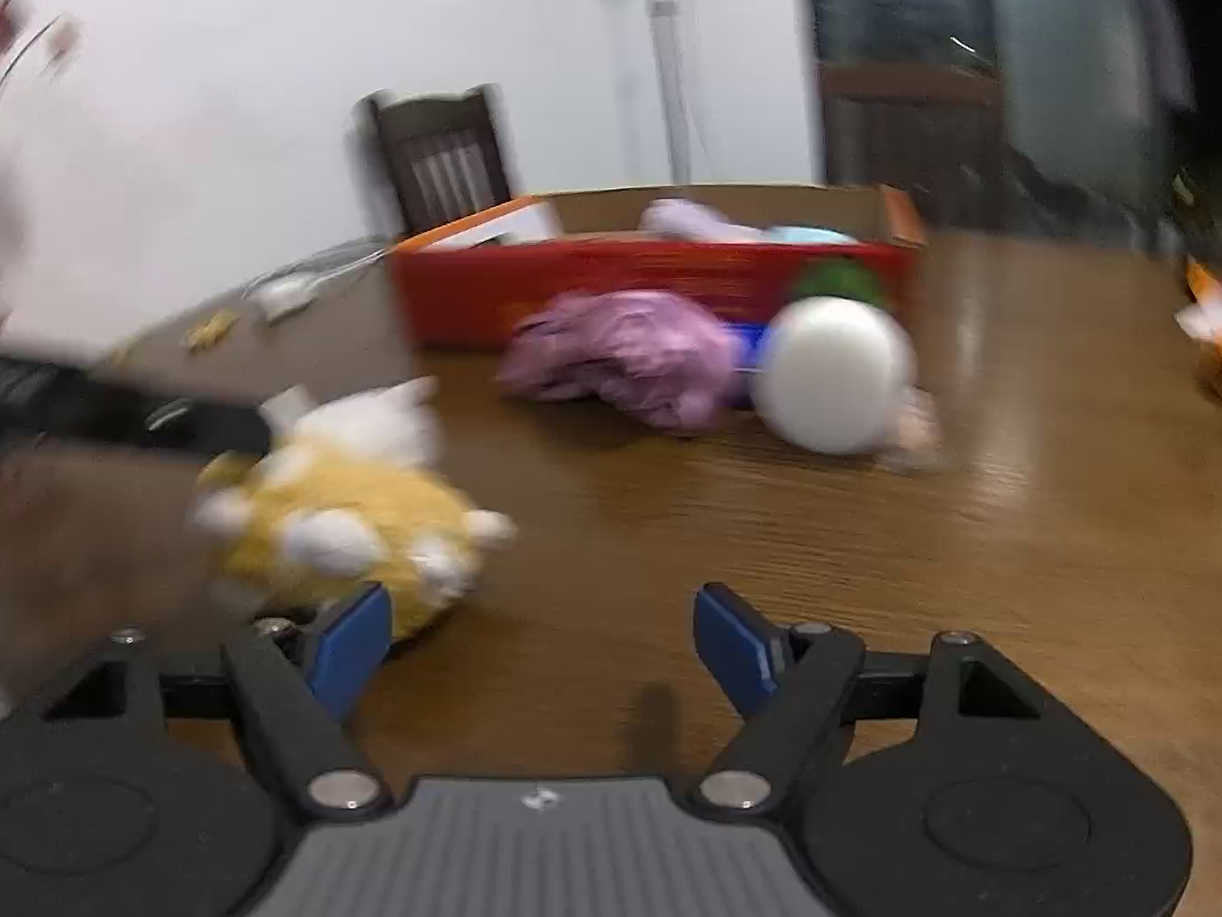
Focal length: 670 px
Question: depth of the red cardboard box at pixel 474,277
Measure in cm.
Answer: 41.2 centimetres

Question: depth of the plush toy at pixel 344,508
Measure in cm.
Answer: 18.9 centimetres

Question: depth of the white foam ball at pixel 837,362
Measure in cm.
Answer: 24.3 centimetres

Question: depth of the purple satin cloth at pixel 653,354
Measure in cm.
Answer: 27.6 centimetres

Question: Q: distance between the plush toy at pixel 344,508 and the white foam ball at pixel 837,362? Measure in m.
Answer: 0.189 metres

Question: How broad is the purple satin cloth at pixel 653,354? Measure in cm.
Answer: 5.5 centimetres

